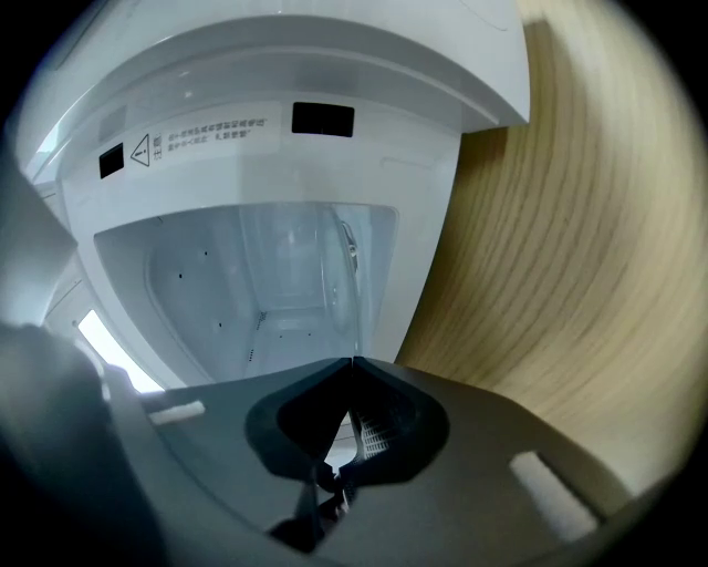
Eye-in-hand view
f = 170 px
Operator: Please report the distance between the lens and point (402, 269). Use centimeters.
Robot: 8.3 cm
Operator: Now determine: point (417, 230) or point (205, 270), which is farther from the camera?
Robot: point (205, 270)
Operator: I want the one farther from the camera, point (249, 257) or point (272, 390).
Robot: point (249, 257)
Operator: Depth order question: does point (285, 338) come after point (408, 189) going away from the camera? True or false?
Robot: true
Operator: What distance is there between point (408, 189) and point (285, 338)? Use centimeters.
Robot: 37.7 cm
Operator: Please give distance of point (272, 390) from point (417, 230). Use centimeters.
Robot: 9.6 cm
